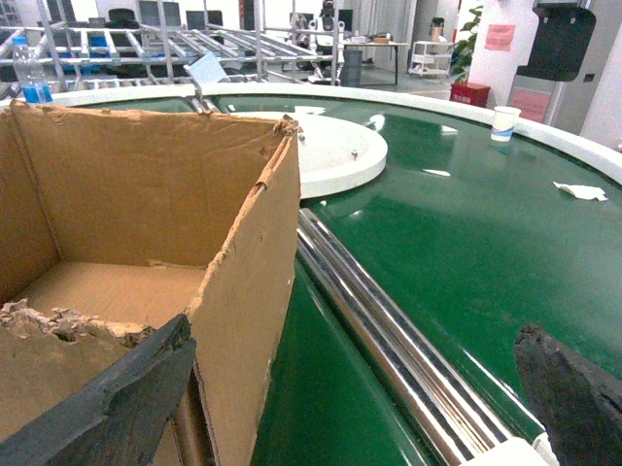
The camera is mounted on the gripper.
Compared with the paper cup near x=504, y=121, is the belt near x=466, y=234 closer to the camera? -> yes
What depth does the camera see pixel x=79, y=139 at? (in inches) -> Somewhere near 16.6 in.
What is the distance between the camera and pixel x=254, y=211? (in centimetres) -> It's roughly 22.8 cm from the lens.
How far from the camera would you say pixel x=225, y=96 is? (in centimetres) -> The depth is 160.6 cm.
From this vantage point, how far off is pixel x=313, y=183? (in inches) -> Depth: 28.4 in.
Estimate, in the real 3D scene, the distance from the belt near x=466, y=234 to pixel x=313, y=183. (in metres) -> About 0.282 m, straight-line.
